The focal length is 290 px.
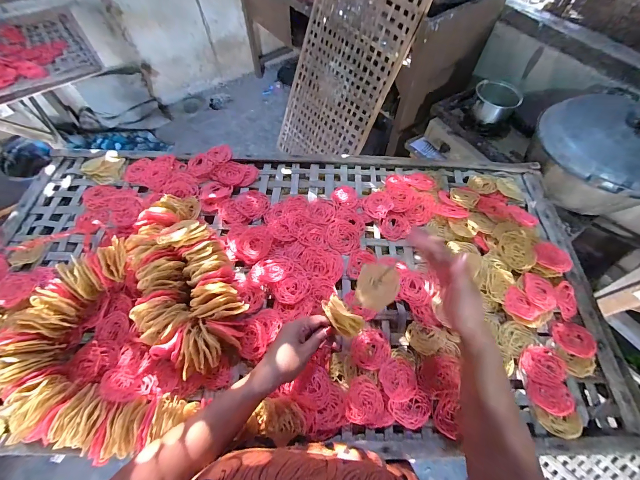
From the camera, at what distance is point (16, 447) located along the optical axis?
1.374 ft

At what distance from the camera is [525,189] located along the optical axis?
2.237 ft

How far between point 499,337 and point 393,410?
8.80 inches

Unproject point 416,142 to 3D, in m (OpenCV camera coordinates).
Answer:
(0.451, -0.455, 1.377)

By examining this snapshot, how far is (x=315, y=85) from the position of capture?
156.2 cm

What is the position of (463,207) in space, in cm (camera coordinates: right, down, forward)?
(30.1, -6.8, 61.9)

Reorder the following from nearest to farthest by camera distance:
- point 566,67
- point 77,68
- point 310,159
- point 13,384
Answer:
1. point 13,384
2. point 310,159
3. point 77,68
4. point 566,67

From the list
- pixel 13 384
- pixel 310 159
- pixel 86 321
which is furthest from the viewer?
pixel 310 159

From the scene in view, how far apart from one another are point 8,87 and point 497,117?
1.897 meters

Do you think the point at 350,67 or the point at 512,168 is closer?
the point at 512,168

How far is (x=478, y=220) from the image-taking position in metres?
0.608

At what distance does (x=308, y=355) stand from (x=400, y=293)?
0.720 ft

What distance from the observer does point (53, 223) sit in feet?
2.010

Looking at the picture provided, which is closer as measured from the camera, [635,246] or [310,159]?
[310,159]

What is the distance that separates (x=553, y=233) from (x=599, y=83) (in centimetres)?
113.5

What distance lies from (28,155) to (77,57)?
840 mm

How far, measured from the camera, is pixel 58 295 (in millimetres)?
473

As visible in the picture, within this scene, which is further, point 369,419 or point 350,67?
point 350,67

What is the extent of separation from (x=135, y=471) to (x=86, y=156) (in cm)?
67.0

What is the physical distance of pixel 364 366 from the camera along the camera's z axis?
0.476 m

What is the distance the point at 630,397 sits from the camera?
462 mm

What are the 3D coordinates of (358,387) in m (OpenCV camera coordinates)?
(0.060, 0.231, 0.458)

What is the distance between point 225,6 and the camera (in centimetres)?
183.7
